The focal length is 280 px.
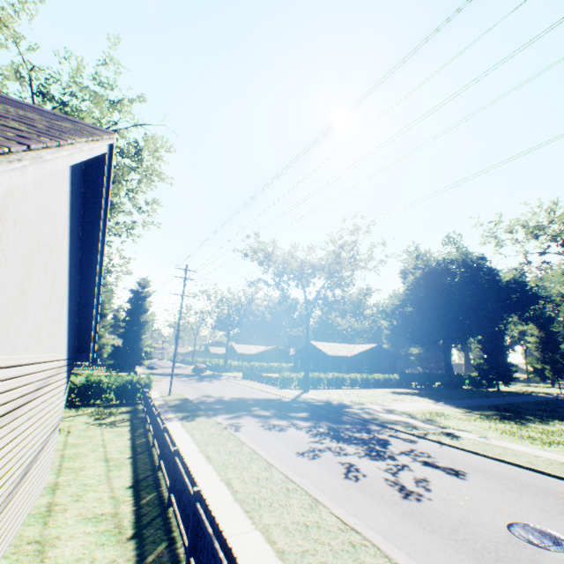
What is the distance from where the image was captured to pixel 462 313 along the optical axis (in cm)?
4931

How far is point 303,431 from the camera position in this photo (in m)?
14.6

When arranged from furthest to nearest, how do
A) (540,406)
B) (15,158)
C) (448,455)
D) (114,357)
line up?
(114,357) → (540,406) → (448,455) → (15,158)

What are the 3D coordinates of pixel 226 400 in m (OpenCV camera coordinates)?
(-4.68, 9.91, 23.58)

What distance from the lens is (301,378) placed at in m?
36.1

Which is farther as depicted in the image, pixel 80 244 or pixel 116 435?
pixel 116 435

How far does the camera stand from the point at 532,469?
10.4 m

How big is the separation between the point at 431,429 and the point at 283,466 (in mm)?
10460

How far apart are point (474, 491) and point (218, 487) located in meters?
7.62

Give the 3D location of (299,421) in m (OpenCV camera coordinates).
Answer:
(1.03, 8.34, 16.84)

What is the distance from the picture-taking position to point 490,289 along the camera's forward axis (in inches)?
1831

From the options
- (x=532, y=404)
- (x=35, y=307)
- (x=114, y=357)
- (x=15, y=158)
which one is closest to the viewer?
(x=15, y=158)

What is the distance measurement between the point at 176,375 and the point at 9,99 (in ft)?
158

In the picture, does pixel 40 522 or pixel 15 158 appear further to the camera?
pixel 40 522

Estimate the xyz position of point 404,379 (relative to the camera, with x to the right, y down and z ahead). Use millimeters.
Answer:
(19345, 15323, 44375)

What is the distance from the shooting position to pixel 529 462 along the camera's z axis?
1104 cm

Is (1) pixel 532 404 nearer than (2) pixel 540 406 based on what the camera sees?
No

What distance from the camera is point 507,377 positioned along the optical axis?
152 ft

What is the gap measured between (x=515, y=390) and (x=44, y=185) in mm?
63214

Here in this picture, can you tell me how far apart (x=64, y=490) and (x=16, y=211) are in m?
8.08

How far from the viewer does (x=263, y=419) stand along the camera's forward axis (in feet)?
55.5

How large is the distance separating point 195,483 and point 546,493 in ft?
34.7

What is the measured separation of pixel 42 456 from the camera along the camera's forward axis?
6703 mm
